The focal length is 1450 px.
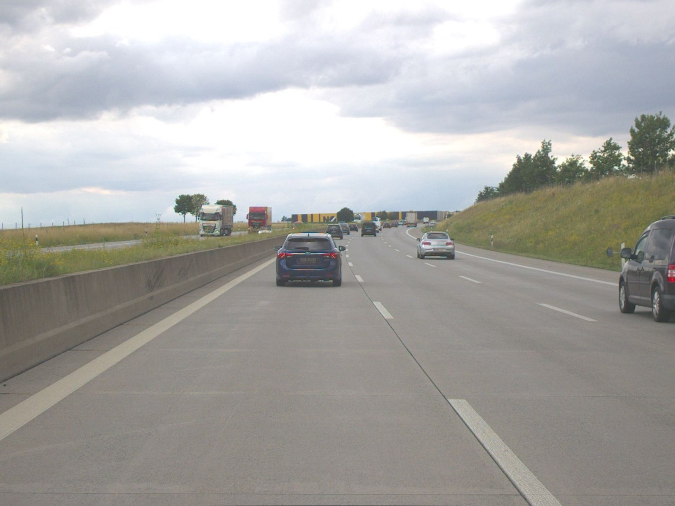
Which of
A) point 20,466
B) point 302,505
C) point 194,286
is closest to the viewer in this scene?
point 302,505

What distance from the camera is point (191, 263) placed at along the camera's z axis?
33888 millimetres

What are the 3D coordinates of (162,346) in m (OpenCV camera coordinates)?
(-2.27, 1.21, 18.80)

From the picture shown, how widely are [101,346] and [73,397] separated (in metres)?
5.72

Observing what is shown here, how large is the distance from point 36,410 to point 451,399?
378 cm

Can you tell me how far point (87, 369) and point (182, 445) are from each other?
225 inches

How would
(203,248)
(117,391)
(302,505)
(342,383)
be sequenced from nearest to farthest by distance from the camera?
1. (302,505)
2. (117,391)
3. (342,383)
4. (203,248)

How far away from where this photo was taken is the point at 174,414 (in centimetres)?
1211

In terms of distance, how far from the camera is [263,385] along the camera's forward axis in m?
14.3

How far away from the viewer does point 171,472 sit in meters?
9.20

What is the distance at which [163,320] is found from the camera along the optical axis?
77.8ft

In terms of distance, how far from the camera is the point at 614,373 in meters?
15.9

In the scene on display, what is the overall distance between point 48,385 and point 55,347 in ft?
8.26

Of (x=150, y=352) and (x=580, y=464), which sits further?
(x=150, y=352)

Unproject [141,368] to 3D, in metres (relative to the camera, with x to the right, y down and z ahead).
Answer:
(-2.16, 1.27, 15.95)

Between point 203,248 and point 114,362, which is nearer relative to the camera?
point 114,362

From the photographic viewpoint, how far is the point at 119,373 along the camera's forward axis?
1517 cm

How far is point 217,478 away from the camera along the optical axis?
890 centimetres

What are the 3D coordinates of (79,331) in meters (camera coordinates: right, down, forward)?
(-3.29, 0.99, 18.39)

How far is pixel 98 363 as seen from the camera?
16313 millimetres

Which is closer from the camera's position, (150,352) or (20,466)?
(20,466)

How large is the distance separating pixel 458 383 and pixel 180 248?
2080 centimetres

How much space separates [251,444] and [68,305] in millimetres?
8223
